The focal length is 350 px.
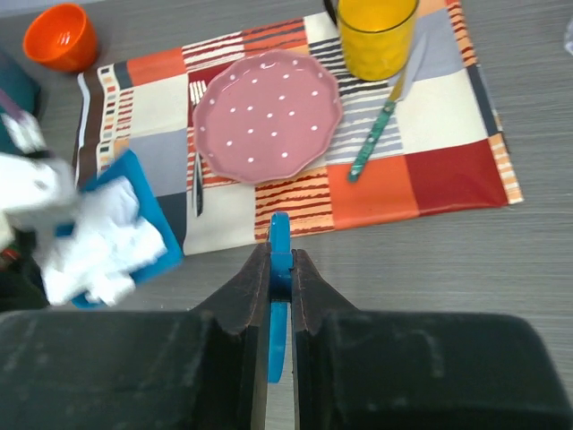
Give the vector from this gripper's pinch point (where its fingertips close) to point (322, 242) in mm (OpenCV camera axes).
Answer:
(42, 13, 248)

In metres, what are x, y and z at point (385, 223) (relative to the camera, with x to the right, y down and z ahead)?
(0.108, 0.010, 0.388)

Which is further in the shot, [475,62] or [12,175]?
[475,62]

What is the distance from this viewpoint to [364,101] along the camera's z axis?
0.437m

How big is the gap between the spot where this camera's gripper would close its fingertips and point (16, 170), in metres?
0.201

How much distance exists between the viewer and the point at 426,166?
39.4 centimetres

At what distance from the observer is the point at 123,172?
0.309 m

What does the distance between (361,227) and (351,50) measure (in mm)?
207

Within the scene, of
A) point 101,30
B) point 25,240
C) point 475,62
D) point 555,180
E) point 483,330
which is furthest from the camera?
point 101,30

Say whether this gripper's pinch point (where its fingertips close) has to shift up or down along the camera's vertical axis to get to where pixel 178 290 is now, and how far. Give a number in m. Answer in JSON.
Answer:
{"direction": "down", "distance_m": 0.073}

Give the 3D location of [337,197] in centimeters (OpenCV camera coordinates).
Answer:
(5.8, -2.0, 40.3)

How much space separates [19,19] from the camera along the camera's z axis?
0.655 meters

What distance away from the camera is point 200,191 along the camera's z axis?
1.471 feet

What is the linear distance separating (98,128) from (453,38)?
1.663ft

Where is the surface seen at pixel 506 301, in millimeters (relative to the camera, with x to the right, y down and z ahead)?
(213, 85, 339)

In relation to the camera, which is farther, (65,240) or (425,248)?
(425,248)

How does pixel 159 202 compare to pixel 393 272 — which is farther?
pixel 159 202

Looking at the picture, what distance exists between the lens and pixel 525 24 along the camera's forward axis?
16.80 inches

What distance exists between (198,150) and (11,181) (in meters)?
0.237

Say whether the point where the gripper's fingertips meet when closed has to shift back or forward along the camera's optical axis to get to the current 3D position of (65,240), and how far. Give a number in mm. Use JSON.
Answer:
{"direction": "forward", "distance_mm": 114}

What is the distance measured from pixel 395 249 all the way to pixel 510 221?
0.121 metres

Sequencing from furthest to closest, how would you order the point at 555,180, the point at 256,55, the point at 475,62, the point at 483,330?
the point at 256,55
the point at 475,62
the point at 555,180
the point at 483,330

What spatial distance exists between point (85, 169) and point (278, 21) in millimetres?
356

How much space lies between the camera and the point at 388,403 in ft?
0.097

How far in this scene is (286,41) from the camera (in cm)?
49.0

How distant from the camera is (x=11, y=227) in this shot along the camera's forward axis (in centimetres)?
23.5

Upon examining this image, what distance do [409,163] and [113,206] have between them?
1.013 ft
